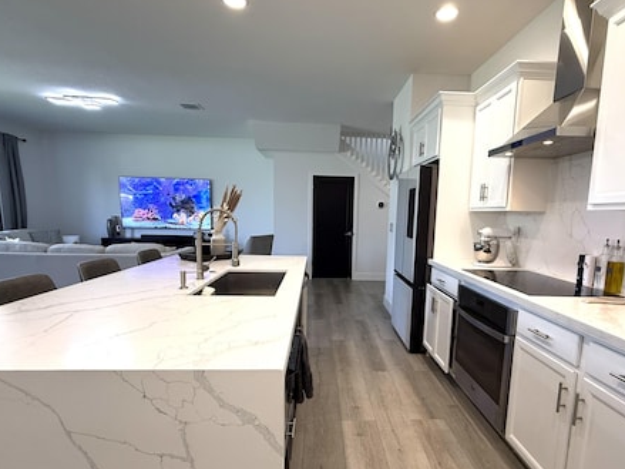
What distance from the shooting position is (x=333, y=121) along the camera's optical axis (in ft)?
20.1

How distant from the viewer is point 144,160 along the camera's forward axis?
7.86 meters

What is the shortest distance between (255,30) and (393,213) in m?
2.15

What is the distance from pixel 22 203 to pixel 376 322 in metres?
6.71

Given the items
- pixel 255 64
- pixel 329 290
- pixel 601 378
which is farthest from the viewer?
pixel 329 290

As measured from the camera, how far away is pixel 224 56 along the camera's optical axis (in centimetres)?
370

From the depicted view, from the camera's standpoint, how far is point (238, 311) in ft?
4.70

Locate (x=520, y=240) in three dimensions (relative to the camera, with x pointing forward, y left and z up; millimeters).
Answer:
(2736, -1621, -52)

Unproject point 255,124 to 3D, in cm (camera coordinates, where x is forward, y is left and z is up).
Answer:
(628, 87, 172)

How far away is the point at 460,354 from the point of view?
2.32m

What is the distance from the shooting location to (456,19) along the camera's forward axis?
9.05 feet

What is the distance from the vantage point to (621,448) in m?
1.06

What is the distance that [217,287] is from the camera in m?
2.27

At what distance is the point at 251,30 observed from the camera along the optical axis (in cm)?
316

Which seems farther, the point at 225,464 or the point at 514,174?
the point at 514,174

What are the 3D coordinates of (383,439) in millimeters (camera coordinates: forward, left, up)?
(1977, -411, -1172)

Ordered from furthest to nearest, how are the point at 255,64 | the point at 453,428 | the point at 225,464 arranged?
1. the point at 255,64
2. the point at 453,428
3. the point at 225,464

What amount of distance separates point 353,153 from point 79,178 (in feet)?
17.9

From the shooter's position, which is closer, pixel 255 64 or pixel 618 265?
pixel 618 265

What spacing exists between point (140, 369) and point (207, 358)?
155 millimetres

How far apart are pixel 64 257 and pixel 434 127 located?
4062 mm

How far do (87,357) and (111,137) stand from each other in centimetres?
794
